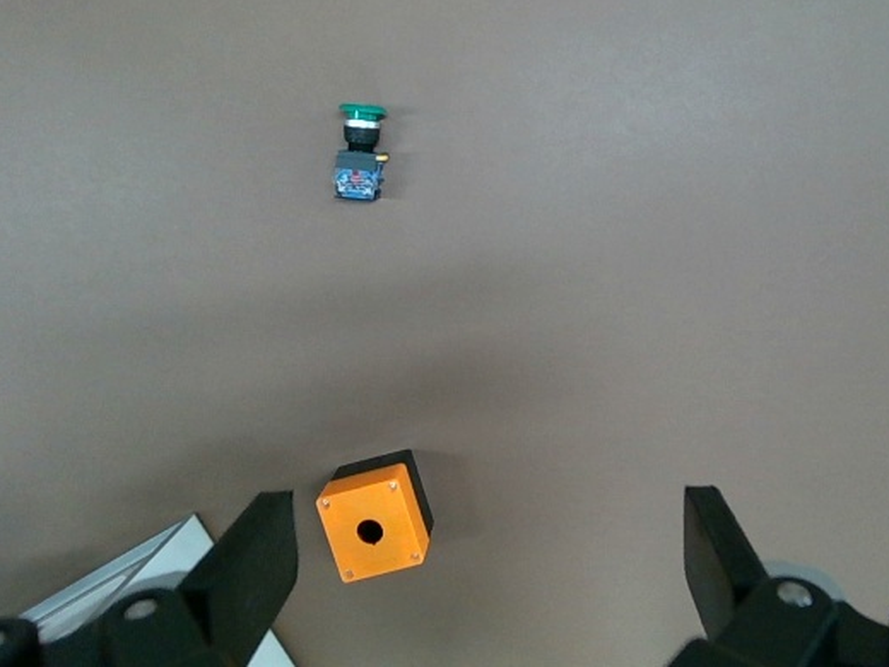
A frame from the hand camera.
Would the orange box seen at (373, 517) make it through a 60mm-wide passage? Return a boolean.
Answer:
False
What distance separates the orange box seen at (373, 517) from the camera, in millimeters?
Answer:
Around 549mm.
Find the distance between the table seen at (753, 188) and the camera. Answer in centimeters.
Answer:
Approximately 57.2cm.
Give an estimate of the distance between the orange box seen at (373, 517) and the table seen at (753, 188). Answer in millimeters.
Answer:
About 426mm, straight-line.
